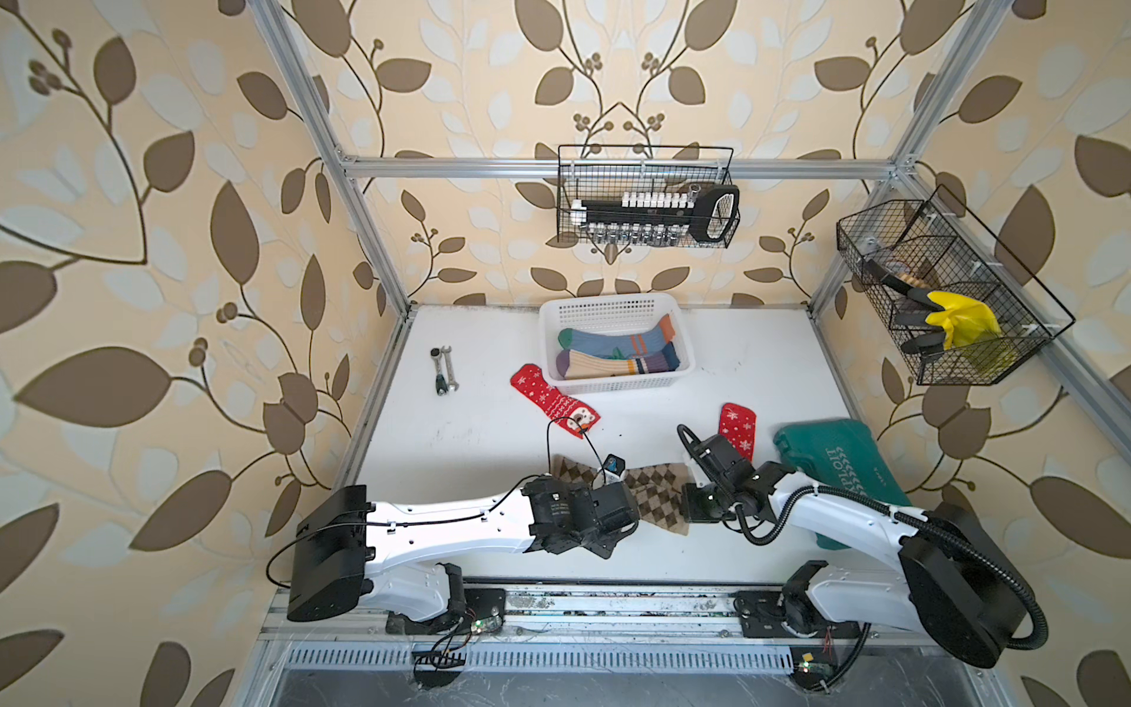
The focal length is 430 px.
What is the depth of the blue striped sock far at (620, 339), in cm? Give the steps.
Opposite edges: (565, 347), (676, 331)
True span ~ 28.2 cm
Apparent span = sqrt((676 - 565)**2 + (347 - 331)**2) = 112 px
Distance = focal length * true span / apparent span = 430 * 28.2 / 112 = 108.3 cm
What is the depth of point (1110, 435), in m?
0.54
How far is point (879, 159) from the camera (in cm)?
93.1
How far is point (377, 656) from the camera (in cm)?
71.5
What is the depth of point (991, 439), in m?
0.74
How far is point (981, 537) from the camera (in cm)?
44.5
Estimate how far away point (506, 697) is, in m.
0.68
